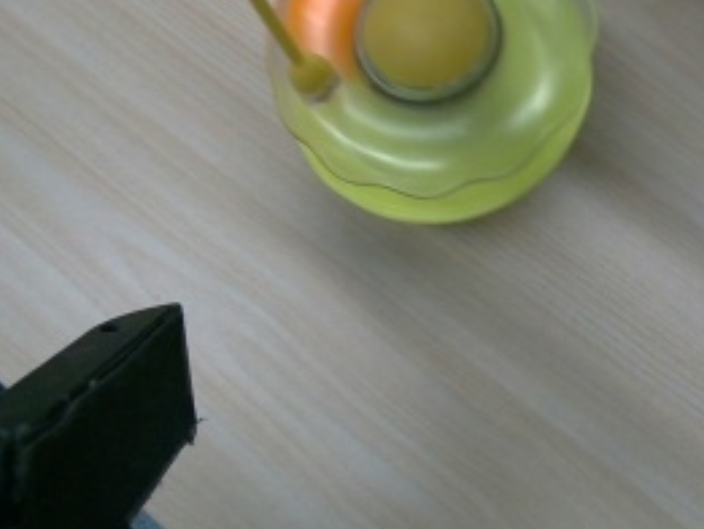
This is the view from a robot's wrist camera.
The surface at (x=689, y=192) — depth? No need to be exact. 7 in.
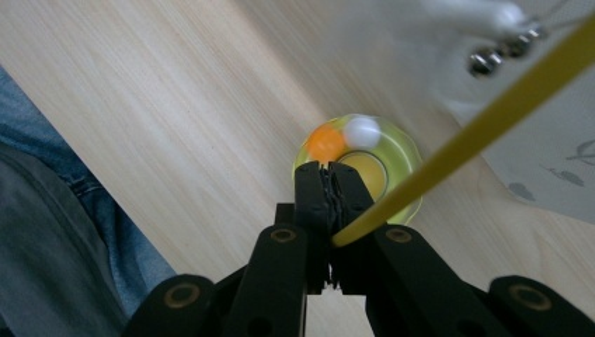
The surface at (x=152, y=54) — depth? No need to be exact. 10 in.
